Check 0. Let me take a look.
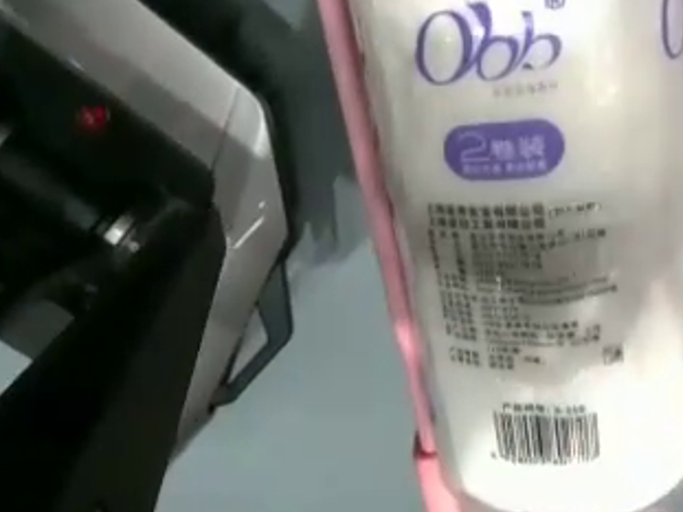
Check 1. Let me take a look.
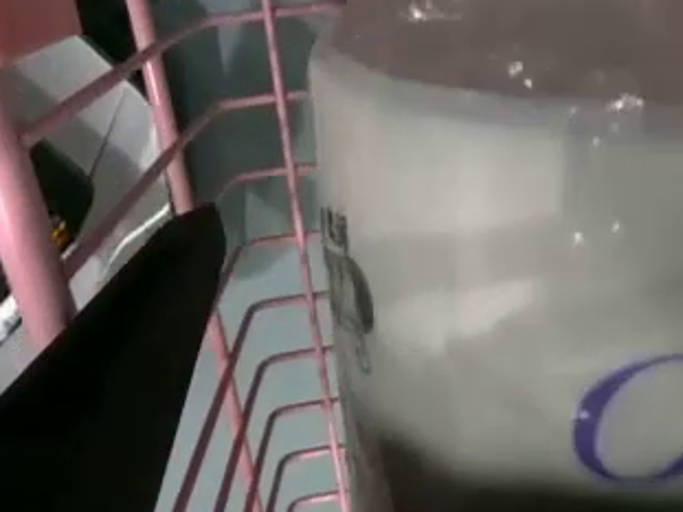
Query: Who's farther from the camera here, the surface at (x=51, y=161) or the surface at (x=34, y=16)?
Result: the surface at (x=51, y=161)
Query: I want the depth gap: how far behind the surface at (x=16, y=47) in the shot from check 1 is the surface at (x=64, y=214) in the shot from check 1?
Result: 56.2 centimeters
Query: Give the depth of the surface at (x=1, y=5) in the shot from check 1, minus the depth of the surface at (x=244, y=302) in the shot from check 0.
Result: -67.3 centimeters
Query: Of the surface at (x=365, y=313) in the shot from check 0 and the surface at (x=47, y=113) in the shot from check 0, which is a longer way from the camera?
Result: the surface at (x=365, y=313) in the shot from check 0
